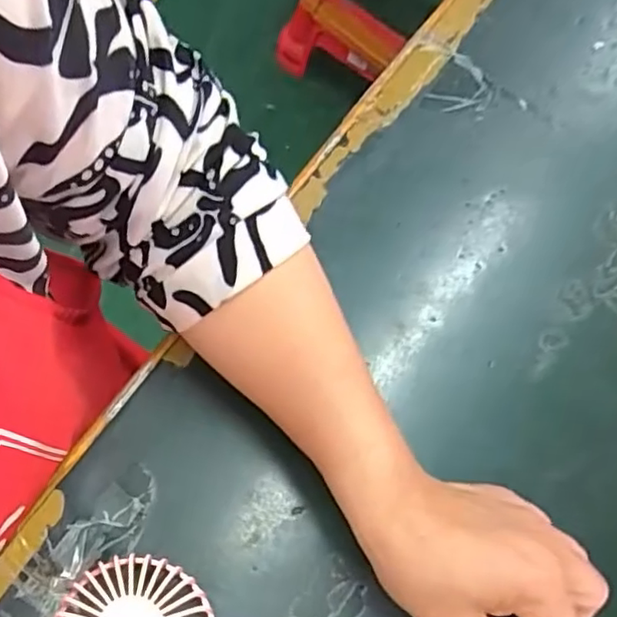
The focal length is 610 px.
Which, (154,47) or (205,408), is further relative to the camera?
(205,408)

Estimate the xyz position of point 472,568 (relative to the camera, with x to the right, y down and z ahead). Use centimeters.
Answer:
(7.7, 12.7, 29.7)

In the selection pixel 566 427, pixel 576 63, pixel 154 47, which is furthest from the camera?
pixel 576 63

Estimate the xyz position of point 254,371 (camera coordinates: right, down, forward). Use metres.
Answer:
(-0.030, 0.035, 0.324)

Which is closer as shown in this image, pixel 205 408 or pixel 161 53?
pixel 161 53

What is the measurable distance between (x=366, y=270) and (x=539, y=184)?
12.8 centimetres

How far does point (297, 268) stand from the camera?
31.8 cm

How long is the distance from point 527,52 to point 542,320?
198mm

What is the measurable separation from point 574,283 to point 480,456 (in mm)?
130

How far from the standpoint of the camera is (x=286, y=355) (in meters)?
0.31

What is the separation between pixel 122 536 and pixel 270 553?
0.287 ft

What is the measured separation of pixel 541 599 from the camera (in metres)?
0.29

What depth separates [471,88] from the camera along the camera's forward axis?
49.7cm

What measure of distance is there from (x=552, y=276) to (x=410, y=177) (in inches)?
4.40

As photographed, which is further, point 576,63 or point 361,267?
point 576,63

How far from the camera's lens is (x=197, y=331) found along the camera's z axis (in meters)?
0.33

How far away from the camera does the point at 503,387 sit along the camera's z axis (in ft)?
1.35

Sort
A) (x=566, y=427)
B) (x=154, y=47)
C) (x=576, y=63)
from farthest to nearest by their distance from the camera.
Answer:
(x=576, y=63) → (x=566, y=427) → (x=154, y=47)

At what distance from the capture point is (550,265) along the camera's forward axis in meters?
0.45

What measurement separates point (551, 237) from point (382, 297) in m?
0.12

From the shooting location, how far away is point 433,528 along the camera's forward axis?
0.30m

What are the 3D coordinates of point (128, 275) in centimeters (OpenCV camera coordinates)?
(-9.9, -1.7, 33.0)

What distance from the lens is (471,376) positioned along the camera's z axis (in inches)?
16.24
